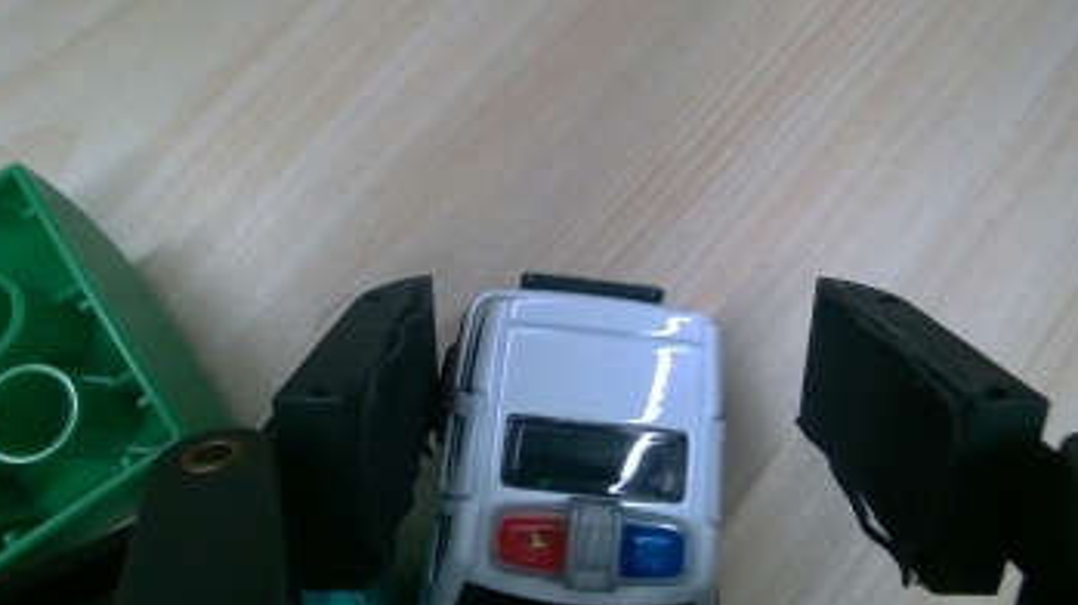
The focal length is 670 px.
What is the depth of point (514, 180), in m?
0.125
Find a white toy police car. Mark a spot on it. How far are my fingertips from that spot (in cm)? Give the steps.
Where the fingertips would meet: pixel (621, 338), depth ≈ 11.4 cm
White toy police car: pixel (582, 446), depth ≈ 7.7 cm
Forward = object depth - fingertip depth = 7.7 - 11.4 = -3.7 cm
Right of the fingertips ≈ -0.8 cm
Down from the fingertips ≈ 1.0 cm
Total distance = √(forward² + right² + down²) = √((-3.7)² + (-0.8)² + 1.0²) = 3.9 cm
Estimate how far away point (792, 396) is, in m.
0.120
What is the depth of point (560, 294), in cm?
8.2
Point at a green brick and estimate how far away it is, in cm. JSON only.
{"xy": [16, 371], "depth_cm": 8.9}
